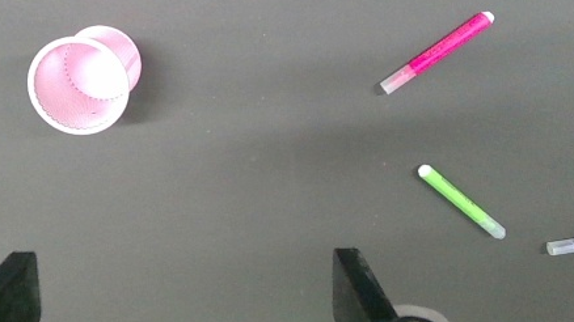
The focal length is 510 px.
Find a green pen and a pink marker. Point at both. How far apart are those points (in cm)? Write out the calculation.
Green pen: at (439, 183), depth ~ 56.8 cm
Pink marker: at (418, 66), depth ~ 54.0 cm
Difference across the image ~ 13.6 cm
Depth difference = 56.8 - 54.0 = 2.8 cm
Straight-line distance = sqrt(difference across the image**2 + depth difference**2) = sqrt(13.6**2 + 2.8**2) = 13.9 cm
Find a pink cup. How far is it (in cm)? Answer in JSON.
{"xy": [83, 73], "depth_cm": 54.0}
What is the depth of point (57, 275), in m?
0.614
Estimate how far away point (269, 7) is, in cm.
52.9
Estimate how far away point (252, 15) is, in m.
0.531
